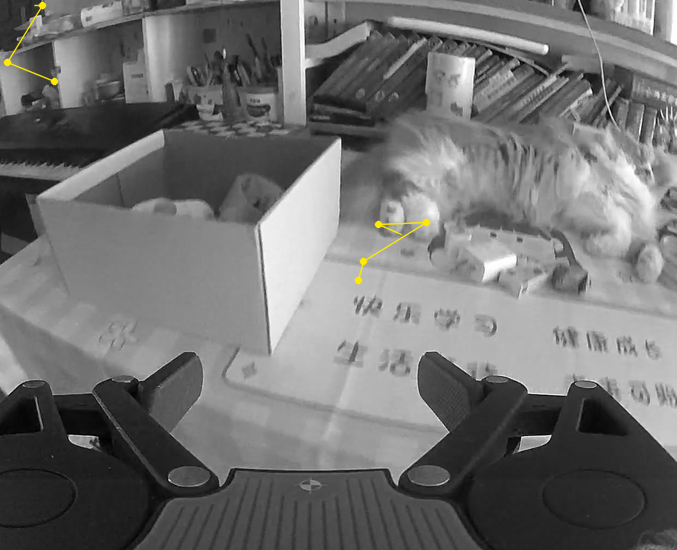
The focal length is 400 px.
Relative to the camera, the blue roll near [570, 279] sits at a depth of 39.6 centimetres.
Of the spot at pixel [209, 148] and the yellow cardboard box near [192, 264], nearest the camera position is the yellow cardboard box near [192, 264].
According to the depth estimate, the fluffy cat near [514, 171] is 51.5 centimetres from the camera.
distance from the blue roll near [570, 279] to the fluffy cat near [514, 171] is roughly 18.8 centimetres
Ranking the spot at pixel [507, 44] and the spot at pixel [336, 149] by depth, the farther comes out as the spot at pixel [507, 44].
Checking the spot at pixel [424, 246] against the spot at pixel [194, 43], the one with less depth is the spot at pixel [424, 246].
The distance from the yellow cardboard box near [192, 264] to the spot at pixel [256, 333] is 7.2 centimetres.
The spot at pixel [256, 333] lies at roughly 31.0 centimetres from the camera.
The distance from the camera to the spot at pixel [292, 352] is 32.6 centimetres.
